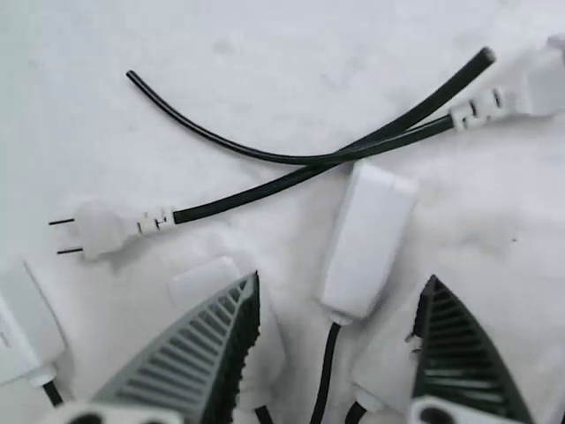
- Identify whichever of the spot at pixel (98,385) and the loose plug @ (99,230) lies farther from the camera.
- the spot at pixel (98,385)
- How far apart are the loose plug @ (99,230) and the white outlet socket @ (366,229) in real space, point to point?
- roughly 105 mm
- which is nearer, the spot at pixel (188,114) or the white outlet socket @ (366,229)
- the white outlet socket @ (366,229)
